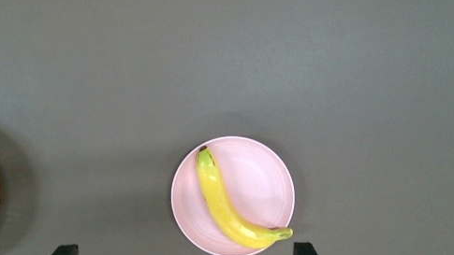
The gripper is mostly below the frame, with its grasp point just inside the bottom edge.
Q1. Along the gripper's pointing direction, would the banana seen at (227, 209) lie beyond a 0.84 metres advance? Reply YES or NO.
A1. NO

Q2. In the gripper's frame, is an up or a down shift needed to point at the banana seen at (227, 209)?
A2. down

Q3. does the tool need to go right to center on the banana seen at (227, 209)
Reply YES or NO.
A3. YES

